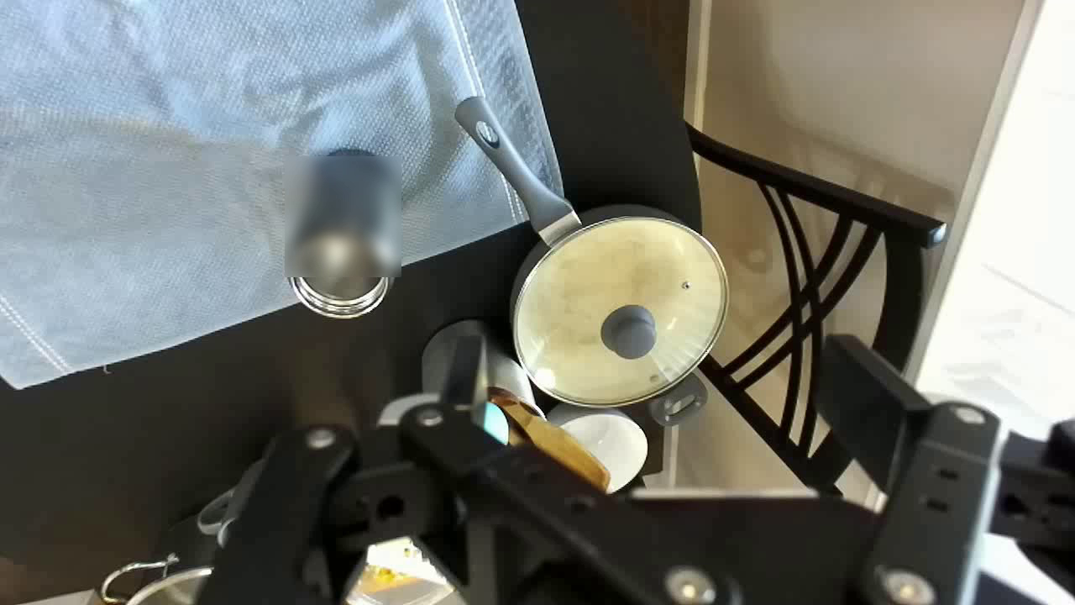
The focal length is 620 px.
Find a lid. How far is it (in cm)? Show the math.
Position in the image: (621, 305)
Edge pixels: (515, 311), (726, 311)
Size in pixels = 726 − 515 = 211 px
Physical size ≈ 26.2 cm
Distance from the camera = focal length × physical size / size in pixels = 620 × 26.2 / 211 = 77.0 cm
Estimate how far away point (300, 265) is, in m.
0.485
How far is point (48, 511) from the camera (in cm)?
80.9
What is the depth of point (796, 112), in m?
1.072
